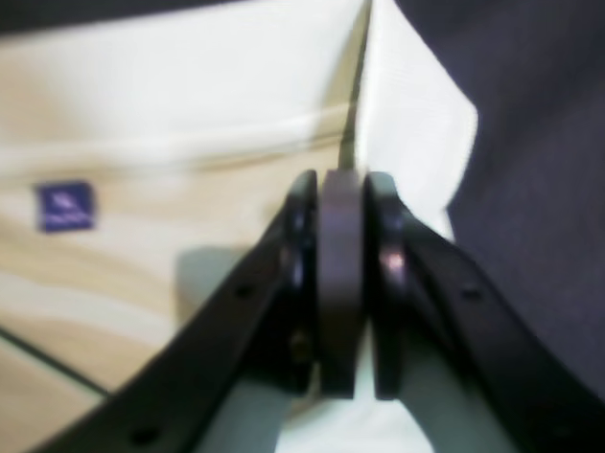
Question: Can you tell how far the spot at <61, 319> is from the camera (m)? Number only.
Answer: 0.166

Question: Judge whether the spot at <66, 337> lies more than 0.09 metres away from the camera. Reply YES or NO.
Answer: YES

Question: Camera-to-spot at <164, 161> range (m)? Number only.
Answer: 0.165

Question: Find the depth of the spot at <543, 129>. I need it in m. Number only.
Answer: 0.173

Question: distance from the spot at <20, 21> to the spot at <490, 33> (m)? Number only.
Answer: 0.152

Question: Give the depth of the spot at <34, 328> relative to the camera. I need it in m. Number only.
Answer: 0.166

